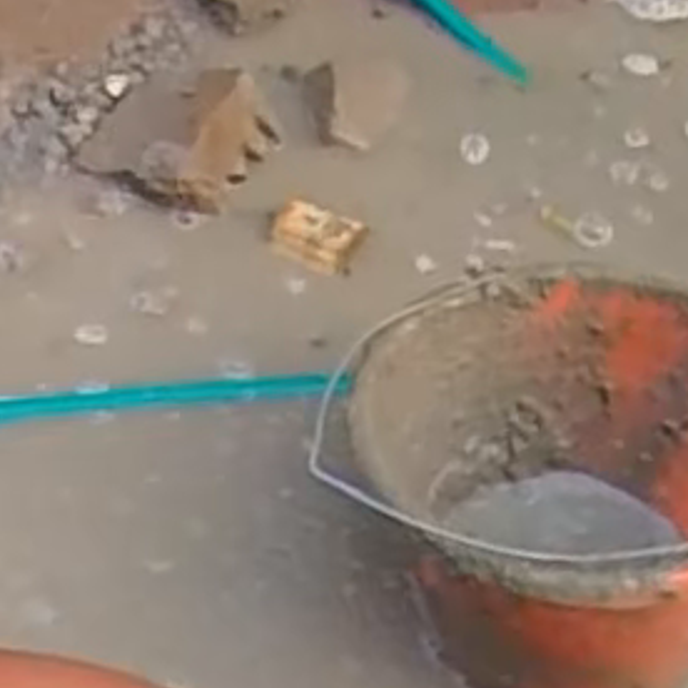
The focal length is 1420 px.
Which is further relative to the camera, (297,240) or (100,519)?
(297,240)

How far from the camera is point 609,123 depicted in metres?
1.059

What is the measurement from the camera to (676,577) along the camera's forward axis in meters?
0.640

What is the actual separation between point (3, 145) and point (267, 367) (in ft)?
0.909

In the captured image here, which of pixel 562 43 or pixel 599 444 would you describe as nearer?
pixel 599 444

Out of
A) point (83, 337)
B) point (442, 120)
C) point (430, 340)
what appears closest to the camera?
point (430, 340)

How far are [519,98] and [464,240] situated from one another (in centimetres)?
14.8

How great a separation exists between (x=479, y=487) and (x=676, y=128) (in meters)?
0.355

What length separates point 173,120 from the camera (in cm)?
100.4

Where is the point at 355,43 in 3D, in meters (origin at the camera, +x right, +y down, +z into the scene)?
(0.009, -0.236, 1.102)

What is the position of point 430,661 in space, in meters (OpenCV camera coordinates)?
(0.047, 0.172, 0.786)

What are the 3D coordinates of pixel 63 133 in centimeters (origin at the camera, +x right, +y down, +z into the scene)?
(-20.6, -15.5, 102.9)

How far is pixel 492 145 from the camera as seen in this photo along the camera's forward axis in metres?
1.035

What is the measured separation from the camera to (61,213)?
3.224ft

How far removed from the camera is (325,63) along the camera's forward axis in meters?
1.063

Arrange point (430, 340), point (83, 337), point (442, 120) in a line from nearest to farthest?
point (430, 340)
point (83, 337)
point (442, 120)

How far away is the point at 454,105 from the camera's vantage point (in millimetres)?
1060

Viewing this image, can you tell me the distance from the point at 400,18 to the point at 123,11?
225 mm

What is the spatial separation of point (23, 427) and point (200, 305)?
144 mm

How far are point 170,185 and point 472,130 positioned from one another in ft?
0.756

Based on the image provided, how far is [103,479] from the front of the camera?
0.838 meters

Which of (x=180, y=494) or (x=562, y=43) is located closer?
(x=180, y=494)

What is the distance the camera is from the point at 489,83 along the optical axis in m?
1.079
